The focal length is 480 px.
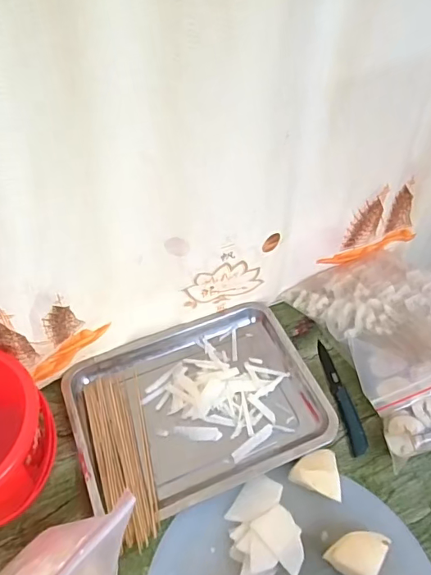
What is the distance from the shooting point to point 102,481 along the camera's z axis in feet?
2.071

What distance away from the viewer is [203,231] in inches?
24.16

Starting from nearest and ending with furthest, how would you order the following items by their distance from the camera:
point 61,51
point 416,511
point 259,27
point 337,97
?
1. point 61,51
2. point 259,27
3. point 337,97
4. point 416,511

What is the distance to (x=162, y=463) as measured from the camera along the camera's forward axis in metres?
0.666

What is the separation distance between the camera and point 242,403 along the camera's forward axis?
0.706 m

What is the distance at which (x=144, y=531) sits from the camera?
583mm

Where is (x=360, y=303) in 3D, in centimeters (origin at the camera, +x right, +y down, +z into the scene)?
(22.5, 2.4, 74.3)

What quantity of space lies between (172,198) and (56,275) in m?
0.164

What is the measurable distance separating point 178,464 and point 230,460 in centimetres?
7.4

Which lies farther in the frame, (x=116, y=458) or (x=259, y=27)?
(x=116, y=458)

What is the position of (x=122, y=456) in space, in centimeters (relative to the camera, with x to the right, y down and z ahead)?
(-12.9, 23.4, 65.7)

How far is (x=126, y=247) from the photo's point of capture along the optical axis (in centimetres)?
60.7

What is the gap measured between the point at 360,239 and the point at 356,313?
142mm

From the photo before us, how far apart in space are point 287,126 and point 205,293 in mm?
295

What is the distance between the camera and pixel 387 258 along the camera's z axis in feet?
2.739

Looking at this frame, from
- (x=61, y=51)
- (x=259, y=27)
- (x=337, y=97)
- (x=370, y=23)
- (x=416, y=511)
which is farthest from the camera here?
(x=416, y=511)

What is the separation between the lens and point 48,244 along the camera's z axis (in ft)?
1.684

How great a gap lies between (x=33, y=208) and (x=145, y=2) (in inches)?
8.35

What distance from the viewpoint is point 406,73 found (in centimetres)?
56.1

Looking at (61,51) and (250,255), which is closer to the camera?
(61,51)

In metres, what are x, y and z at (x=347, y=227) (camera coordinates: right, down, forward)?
(0.212, -0.096, 0.769)

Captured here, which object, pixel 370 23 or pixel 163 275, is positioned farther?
pixel 163 275

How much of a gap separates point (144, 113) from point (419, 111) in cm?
37.1
